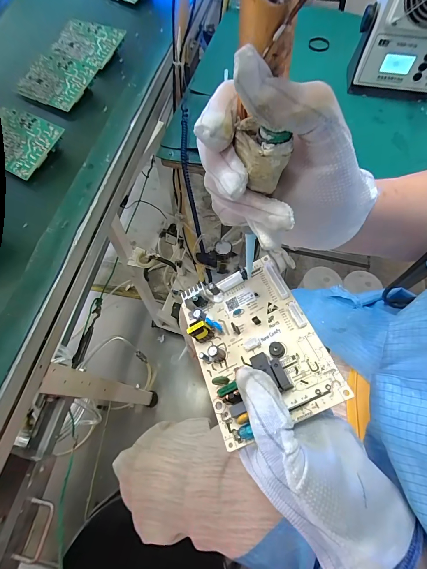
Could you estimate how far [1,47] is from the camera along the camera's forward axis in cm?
94.0

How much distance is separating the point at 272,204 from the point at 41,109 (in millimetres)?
547

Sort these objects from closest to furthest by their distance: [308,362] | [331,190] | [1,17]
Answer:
[331,190], [308,362], [1,17]

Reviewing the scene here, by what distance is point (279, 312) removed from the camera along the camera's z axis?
242 mm

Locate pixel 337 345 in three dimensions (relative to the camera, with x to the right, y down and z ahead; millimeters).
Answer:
(157, 77, 357)

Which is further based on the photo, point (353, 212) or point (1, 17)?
point (1, 17)

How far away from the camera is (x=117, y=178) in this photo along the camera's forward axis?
46.1cm

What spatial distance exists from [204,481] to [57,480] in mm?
806

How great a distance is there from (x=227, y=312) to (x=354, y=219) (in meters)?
0.130

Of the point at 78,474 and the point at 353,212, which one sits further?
the point at 78,474

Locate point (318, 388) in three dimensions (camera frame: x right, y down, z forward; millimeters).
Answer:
(76, 75, 204)

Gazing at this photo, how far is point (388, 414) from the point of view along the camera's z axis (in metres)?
0.186

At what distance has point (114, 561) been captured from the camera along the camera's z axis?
553mm

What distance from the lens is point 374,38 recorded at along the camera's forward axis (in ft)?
1.666

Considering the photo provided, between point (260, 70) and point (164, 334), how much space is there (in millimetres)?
1057

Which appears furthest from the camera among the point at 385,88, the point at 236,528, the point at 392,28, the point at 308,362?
the point at 385,88

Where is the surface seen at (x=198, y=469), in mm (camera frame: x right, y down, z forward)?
(-22, 265, 404)

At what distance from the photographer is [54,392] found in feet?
1.329

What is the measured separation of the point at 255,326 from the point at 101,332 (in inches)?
37.71

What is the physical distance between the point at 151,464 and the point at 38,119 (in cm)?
57.2

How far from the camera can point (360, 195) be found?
7.17 inches

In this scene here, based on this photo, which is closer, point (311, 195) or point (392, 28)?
point (311, 195)

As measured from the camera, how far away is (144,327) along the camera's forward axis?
1.114 m
